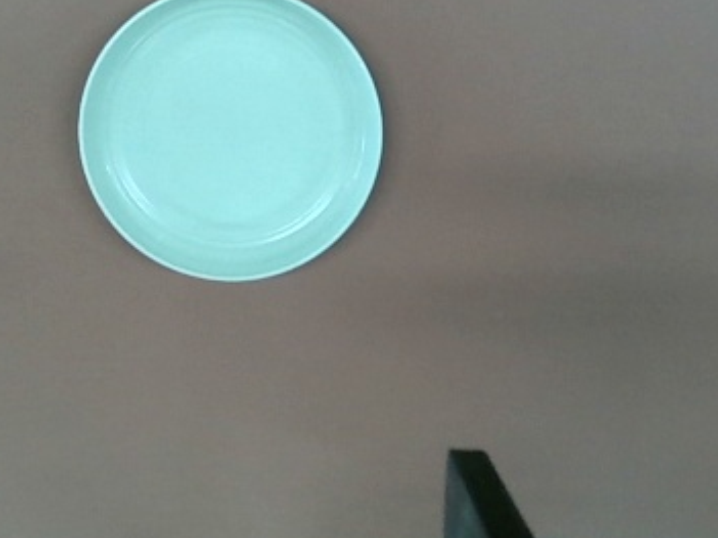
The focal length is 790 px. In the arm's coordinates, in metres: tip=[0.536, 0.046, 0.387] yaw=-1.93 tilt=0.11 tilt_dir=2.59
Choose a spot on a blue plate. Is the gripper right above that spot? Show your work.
Blue plate: at (230, 125)
Going straight down, the gripper lands at: (263, 142)
Error right in the image ≈ -0.023 m
Error up in the image ≈ 0.012 m
Image right, in the arm's axes = (cos(yaw), sin(yaw)) = (cos(-1.93), sin(-1.93)) = (-0.352, -0.936)
Image up, in the arm's axes = (-sin(yaw), cos(yaw)) = (0.936, -0.352)
Move = error right × image right + error up × image up = -0.023 × (-0.352, -0.936) + 0.012 × (0.936, -0.352) = (0.019, 0.017) m
New position = tip + move = (0.536, 0.046) + (0.019, 0.017) = (0.555, 0.063) m
Distance to move = √(0.019² + 0.017²) = 0.025 m
Lined up (within 0.02 m)? 0.025 ≥ 0.02, so no
